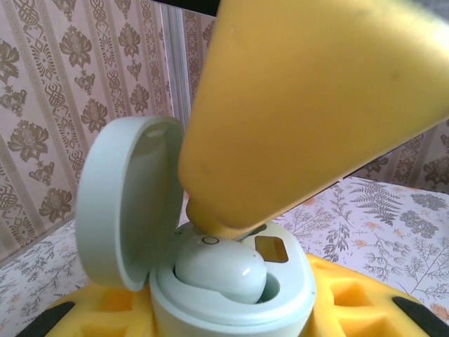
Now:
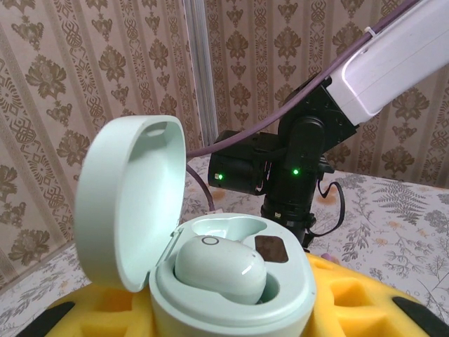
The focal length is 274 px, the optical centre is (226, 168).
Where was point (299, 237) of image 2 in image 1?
hidden
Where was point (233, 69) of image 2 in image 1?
hidden
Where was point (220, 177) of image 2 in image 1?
moved
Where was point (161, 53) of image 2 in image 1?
[132, 40]
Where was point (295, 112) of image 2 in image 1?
moved
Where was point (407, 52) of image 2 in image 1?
moved
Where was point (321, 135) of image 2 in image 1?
moved
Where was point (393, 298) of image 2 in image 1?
on the gripper
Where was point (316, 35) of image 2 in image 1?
hidden
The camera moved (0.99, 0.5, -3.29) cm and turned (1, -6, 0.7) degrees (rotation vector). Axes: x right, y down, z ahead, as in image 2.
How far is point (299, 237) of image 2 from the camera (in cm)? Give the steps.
Match in image 1: hidden, so can't triangulate
Depth by eye ≈ 32.3 cm
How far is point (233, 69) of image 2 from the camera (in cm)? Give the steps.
Match in image 1: hidden, so can't triangulate
Depth by eye ≈ 77.2 cm
